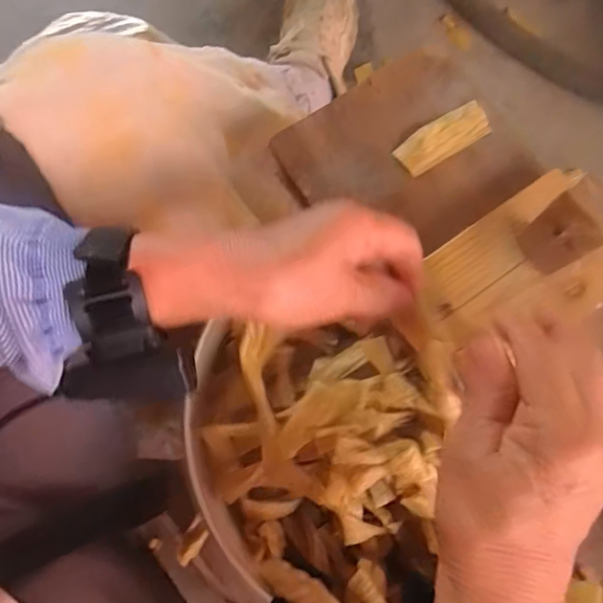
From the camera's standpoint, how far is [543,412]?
0.778 ft

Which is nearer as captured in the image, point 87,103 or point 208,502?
point 87,103

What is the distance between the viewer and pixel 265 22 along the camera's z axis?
83.1cm

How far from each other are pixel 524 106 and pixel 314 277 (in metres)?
0.654

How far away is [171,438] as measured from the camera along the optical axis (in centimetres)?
56.7

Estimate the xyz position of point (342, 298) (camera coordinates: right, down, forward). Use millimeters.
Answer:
(21, -2, 290)

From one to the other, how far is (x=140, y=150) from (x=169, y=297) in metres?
0.130

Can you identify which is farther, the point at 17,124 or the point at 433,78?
the point at 433,78

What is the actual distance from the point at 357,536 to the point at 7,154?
0.360 m

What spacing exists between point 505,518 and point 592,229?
0.148 metres

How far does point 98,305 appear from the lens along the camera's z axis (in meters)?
0.274

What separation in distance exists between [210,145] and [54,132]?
0.126 m

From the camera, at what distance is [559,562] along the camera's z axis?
0.240 m

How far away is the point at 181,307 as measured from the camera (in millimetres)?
285

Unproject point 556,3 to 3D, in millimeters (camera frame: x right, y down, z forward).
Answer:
(394, -460, 862)

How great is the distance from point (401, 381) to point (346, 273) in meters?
0.136

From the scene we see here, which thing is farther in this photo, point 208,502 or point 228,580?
point 228,580

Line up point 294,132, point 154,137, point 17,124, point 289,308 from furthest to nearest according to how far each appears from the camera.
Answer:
point 294,132 → point 154,137 → point 17,124 → point 289,308

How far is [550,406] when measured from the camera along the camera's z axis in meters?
0.236

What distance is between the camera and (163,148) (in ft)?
1.232

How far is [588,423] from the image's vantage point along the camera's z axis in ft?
0.745

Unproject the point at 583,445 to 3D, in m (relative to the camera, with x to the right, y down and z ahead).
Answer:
(0.114, 0.058, 0.225)

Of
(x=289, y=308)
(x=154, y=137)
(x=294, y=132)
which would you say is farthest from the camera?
(x=294, y=132)
